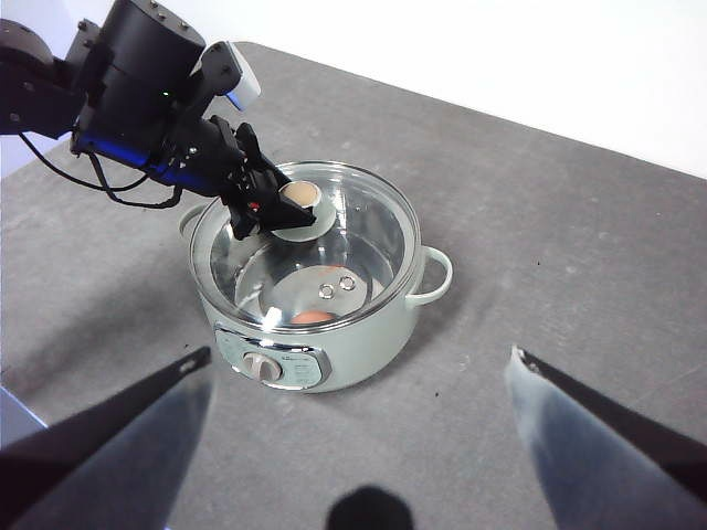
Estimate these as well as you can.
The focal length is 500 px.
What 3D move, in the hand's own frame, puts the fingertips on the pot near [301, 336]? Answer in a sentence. You'd move 0.054 m to the left, 0.150 m down and 0.277 m forward.
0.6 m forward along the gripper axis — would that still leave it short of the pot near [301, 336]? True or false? false
